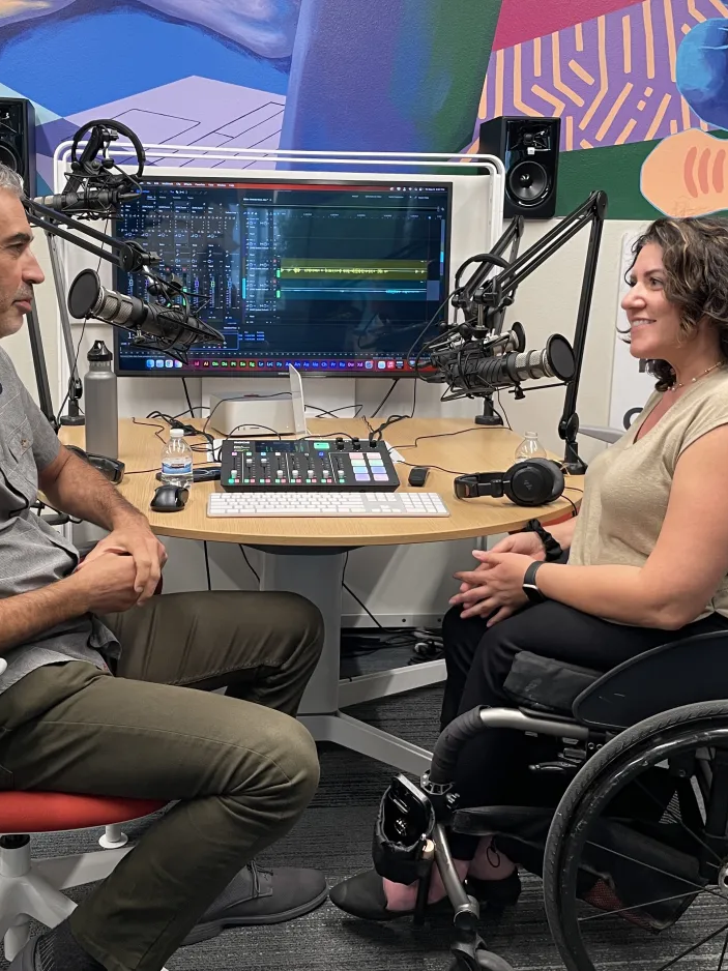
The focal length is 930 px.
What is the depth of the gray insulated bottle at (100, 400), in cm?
199.1
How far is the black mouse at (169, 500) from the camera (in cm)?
171.1
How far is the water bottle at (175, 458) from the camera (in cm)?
187.9
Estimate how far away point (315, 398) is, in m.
2.361
